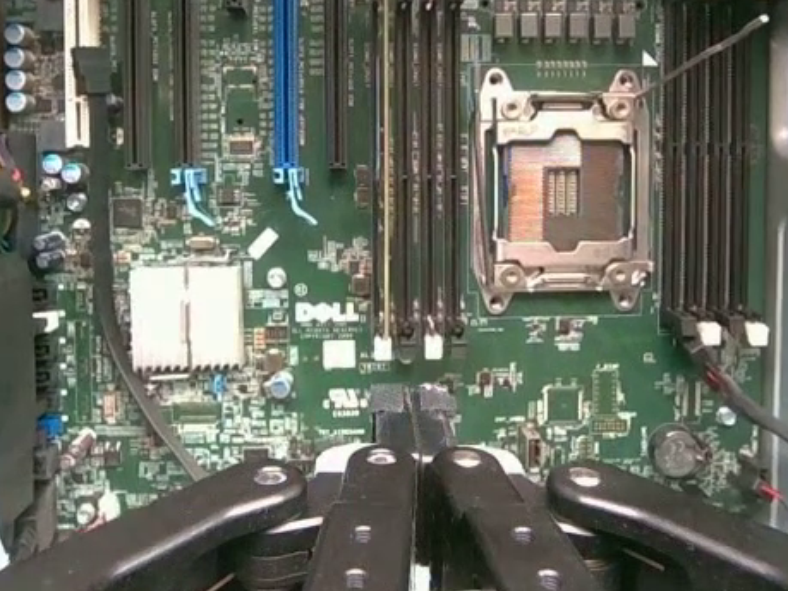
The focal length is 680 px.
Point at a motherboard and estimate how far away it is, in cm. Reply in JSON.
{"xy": [399, 176], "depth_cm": 28.5}
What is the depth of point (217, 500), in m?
0.092
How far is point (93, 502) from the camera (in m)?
0.286
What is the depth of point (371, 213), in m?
0.287
